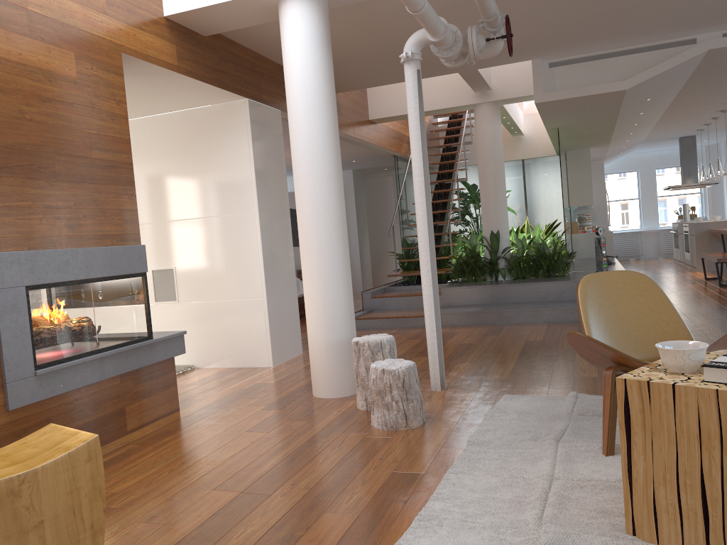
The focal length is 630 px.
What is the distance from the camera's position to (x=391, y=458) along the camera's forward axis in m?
2.89

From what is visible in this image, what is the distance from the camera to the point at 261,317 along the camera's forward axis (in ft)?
17.6

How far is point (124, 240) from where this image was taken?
12.3 feet

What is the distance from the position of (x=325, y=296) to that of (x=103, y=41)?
2.01 metres

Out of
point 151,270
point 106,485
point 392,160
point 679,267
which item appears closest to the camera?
point 106,485

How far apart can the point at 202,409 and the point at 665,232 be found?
45.8 ft

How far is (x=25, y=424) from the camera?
3.01 metres

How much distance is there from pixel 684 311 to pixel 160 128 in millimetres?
5433

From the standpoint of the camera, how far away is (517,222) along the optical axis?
12.0 metres

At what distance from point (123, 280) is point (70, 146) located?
810 millimetres

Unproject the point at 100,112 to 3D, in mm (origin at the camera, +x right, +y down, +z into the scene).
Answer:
(-1511, -920, 3618)

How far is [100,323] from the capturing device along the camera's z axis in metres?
3.52

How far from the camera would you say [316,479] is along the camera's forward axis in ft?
8.93

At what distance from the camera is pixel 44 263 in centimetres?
316

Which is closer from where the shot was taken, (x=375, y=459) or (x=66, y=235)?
(x=375, y=459)

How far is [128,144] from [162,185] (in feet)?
5.94

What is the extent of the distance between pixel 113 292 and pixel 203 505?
5.18 feet

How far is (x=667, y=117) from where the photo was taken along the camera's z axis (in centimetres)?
986

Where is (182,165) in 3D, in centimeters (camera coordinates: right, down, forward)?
(-158, -94, 552)

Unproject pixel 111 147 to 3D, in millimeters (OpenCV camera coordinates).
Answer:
(-1476, -733, 3683)

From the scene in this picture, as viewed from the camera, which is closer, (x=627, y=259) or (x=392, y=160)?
(x=392, y=160)

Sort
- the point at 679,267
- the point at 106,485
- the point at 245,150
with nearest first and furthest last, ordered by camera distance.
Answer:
1. the point at 106,485
2. the point at 245,150
3. the point at 679,267

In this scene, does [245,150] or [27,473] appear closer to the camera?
[27,473]
